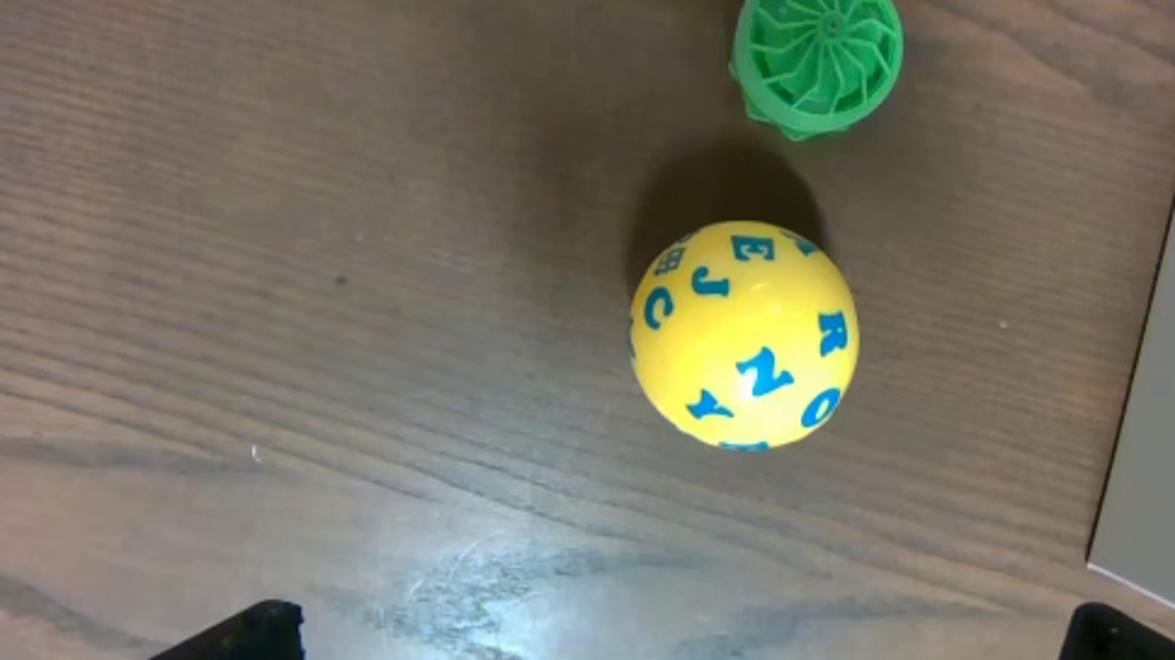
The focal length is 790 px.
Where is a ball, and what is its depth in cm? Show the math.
Pixel: (744, 331)
Edge pixels: (629, 336), (858, 336)
Apparent size = 858 - 629 = 229 px
Actual size ≈ 6.2 cm
Distance = focal length · actual size / apparent size = 790 · 6.2 / 229 = 21.4 cm
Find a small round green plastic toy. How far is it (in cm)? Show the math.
Pixel: (819, 30)
Edge pixels: (736, 77), (897, 14)
Apparent size = √((897 - 736)² + (77 - 14)²) = 173 px
Actual size ≈ 5.2 cm
Distance = focal length · actual size / apparent size = 790 · 5.2 / 173 = 23.7 cm
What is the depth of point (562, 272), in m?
0.258
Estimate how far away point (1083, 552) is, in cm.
27.6
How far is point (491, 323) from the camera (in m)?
0.257
